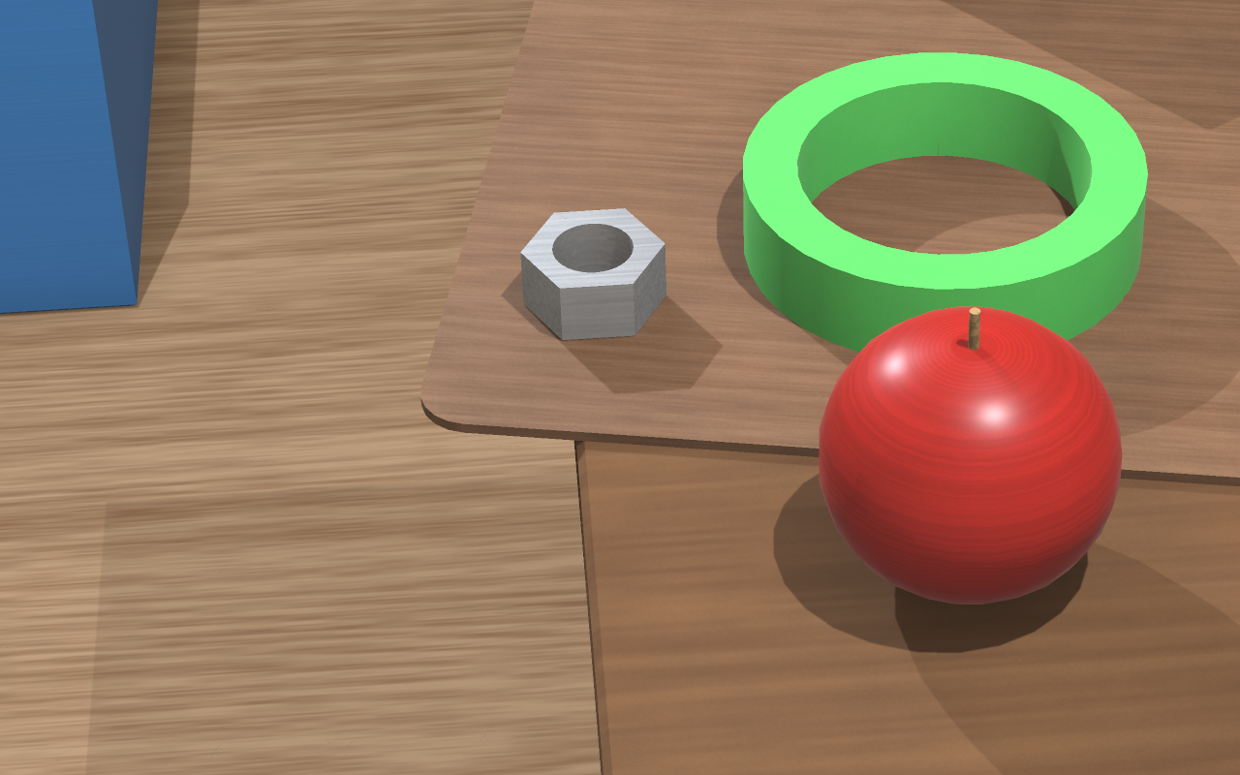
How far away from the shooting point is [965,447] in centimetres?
79.2

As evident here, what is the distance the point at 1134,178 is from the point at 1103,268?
0.031 m

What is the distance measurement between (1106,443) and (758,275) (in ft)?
0.473

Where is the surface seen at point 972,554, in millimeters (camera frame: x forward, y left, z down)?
(799, -79, 37)

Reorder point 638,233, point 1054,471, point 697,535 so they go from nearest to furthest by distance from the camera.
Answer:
point 1054,471
point 697,535
point 638,233

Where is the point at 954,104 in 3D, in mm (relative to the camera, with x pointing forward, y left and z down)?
(957, -90, -76)

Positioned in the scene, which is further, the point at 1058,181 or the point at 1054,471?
the point at 1058,181

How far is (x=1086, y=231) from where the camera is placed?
0.900 meters

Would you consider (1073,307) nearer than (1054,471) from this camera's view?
No

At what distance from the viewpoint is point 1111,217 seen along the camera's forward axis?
2.965 ft

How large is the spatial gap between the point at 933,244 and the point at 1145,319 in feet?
0.202

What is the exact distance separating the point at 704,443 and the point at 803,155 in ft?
0.321

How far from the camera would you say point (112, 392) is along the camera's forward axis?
222.9 cm

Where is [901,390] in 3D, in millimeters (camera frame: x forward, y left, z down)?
(801, -63, 1)

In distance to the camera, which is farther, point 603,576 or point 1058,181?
point 1058,181

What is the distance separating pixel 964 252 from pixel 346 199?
4.834ft

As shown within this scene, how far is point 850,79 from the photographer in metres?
0.955

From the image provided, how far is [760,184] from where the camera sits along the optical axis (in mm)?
919

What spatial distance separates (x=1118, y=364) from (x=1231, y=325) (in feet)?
0.110

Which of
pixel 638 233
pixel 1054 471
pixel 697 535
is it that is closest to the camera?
pixel 1054 471

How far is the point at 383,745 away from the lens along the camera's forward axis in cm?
198.1

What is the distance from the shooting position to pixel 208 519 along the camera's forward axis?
213.3 cm

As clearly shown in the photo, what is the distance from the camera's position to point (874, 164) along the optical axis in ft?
3.167
